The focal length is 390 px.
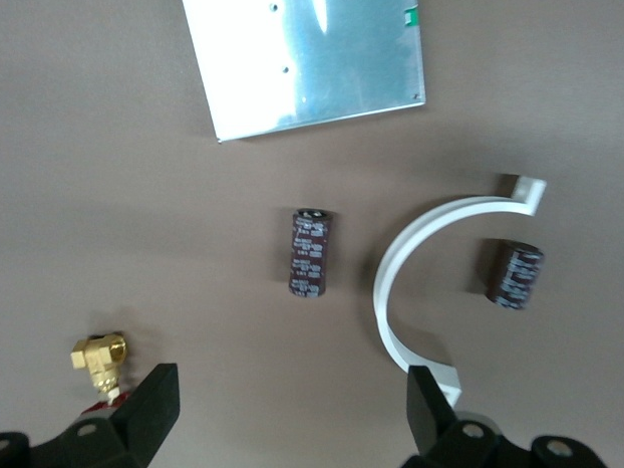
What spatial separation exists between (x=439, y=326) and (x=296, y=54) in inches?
9.47

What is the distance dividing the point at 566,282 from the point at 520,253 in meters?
0.073

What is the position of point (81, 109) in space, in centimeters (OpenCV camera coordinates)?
(-16.3, -8.8, 27.7)

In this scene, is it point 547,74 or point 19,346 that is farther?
point 19,346

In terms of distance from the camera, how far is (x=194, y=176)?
29.1cm

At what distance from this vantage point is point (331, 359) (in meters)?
0.341

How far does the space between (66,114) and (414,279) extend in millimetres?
288

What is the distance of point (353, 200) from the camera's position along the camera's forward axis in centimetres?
29.5

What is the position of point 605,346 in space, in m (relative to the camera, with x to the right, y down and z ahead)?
(0.257, 0.099, 0.332)

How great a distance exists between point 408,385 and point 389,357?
0.662 ft

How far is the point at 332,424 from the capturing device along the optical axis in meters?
0.365

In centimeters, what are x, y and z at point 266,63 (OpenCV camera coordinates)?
(-2.7, -10.1, 23.1)

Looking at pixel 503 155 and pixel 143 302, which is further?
pixel 143 302

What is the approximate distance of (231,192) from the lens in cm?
29.5

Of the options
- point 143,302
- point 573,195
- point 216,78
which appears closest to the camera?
point 216,78

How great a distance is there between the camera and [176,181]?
0.293m

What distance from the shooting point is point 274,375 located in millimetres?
348

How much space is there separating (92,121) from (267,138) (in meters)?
0.125

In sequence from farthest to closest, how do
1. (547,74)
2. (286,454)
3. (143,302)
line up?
1. (286,454)
2. (143,302)
3. (547,74)

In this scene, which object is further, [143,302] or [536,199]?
[143,302]

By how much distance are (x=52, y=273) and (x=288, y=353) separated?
206 mm

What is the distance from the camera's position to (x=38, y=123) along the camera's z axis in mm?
280

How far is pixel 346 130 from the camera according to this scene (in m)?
0.279
